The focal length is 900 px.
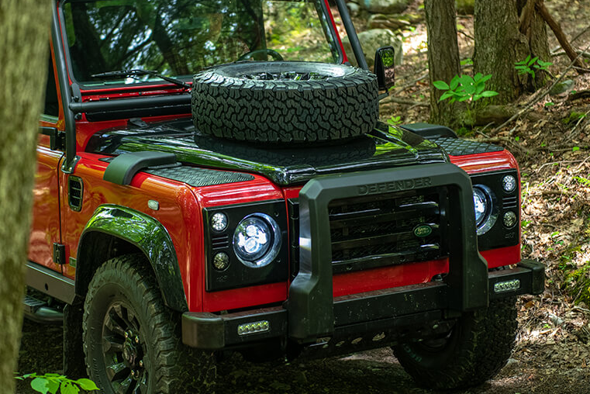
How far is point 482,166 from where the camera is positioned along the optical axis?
14.6ft

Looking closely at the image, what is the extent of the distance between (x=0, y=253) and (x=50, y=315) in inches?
113

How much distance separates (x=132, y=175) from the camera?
4.06 meters

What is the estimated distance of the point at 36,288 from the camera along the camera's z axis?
4.86 m

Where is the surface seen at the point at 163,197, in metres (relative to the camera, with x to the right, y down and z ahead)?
(-0.57, 0.00, 3.87)

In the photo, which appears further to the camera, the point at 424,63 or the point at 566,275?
the point at 424,63

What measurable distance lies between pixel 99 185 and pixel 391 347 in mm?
2088

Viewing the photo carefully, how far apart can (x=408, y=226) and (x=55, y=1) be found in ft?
6.95

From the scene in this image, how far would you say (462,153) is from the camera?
14.8ft

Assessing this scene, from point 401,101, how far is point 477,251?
198 inches

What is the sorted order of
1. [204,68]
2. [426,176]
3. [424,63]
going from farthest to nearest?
[424,63], [204,68], [426,176]

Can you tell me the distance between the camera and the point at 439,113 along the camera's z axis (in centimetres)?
802

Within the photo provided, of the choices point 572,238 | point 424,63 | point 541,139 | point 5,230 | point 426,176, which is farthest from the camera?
point 424,63

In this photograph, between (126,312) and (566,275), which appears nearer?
(126,312)

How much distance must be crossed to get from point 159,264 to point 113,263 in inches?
15.5

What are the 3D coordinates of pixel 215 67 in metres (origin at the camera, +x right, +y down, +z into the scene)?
(-0.43, -0.70, 4.84)

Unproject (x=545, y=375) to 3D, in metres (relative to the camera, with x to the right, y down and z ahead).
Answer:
(1.38, 0.99, 5.07)

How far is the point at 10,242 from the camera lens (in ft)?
6.47

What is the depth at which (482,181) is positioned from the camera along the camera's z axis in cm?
443

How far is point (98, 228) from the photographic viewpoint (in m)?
4.13

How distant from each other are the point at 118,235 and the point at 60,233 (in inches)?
32.2

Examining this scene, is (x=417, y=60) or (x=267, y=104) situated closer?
(x=267, y=104)

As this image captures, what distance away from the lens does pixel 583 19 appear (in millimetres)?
12703
